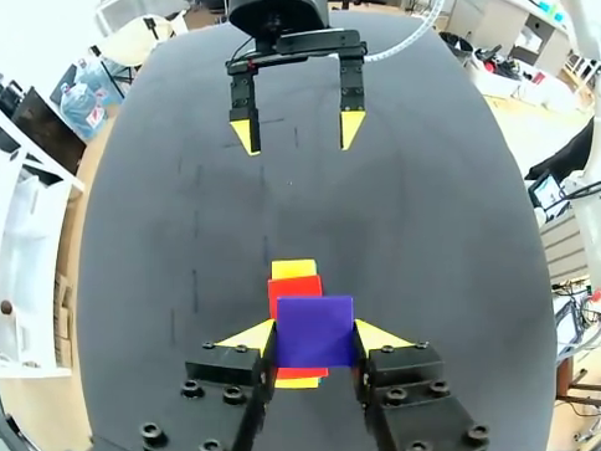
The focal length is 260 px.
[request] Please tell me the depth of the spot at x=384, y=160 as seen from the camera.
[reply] Approx. 30.9 centimetres
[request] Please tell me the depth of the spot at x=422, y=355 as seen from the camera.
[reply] Approx. 7.5 centimetres
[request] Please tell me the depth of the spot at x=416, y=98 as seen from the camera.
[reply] Approx. 34.6 centimetres
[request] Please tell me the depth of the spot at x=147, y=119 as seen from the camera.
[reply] Approx. 36.8 centimetres
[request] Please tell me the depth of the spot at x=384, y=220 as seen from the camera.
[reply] Approx. 28.3 centimetres
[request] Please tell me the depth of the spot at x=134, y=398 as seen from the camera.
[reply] Approx. 22.4 centimetres
